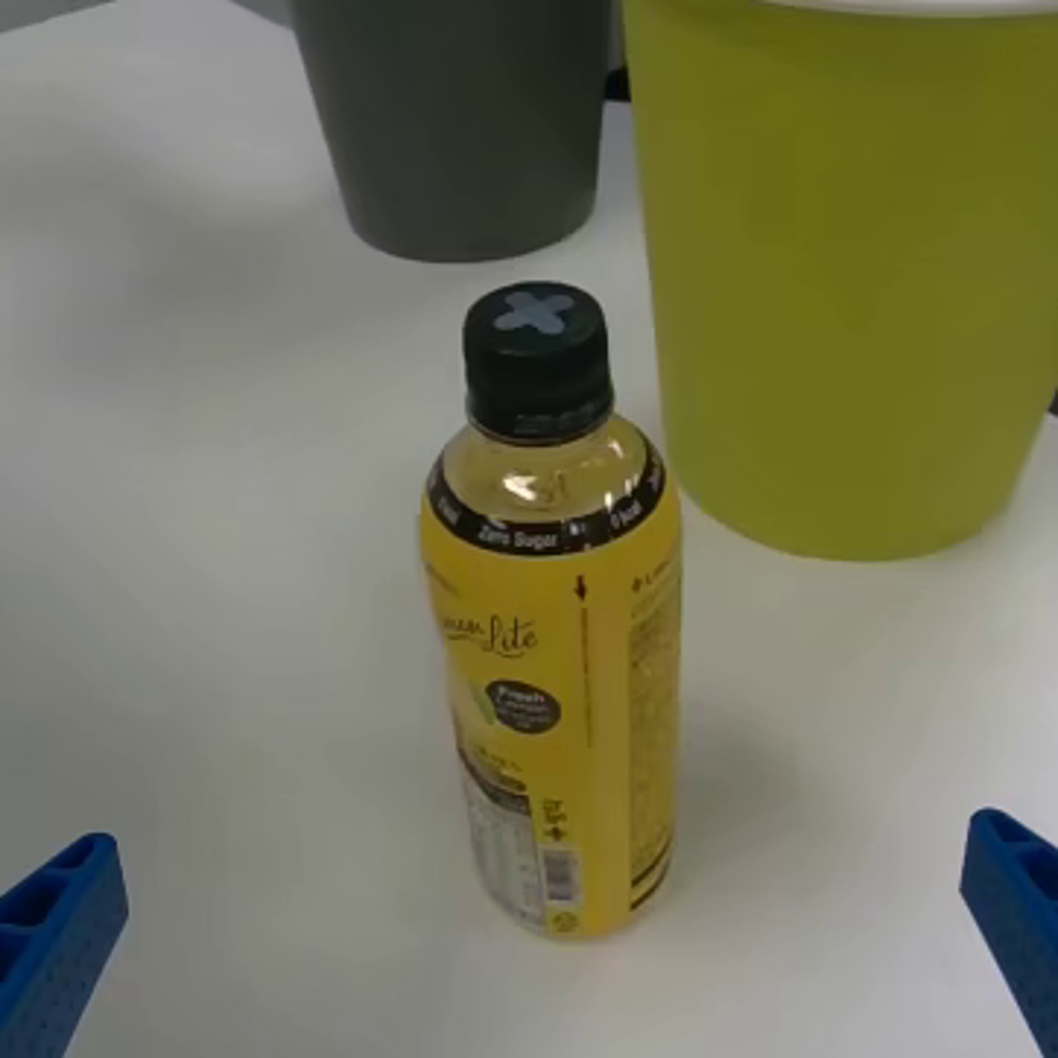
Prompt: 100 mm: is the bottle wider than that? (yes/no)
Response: No.

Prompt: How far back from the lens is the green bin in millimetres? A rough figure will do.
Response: Roughly 345 mm.

